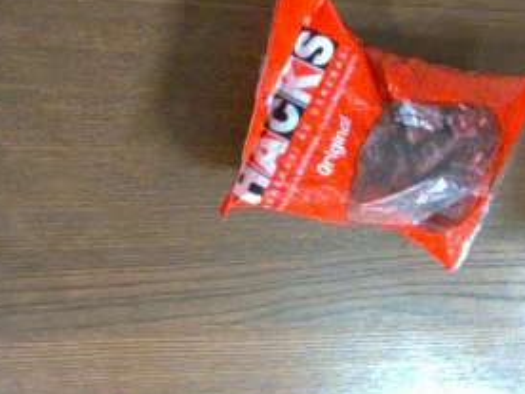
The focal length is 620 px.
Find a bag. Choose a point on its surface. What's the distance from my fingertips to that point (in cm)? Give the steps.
Where the fingertips would meet: pixel (257, 342), depth ≈ 9.5 cm
Bag: pixel (385, 130), depth ≈ 30.3 cm
Forward = object depth - fingertip depth = 30.3 - 9.5 = 20.8 cm
Right of the fingertips ≈ 6.1 cm
Down from the fingertips ≈ -3.0 cm
Distance = √(forward² + right² + down²) = √(20.8² + 6.1² + (-3.0)²) = 21.9 cm
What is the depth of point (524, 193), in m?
0.362
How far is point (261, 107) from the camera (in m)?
0.292
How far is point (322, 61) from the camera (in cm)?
29.2
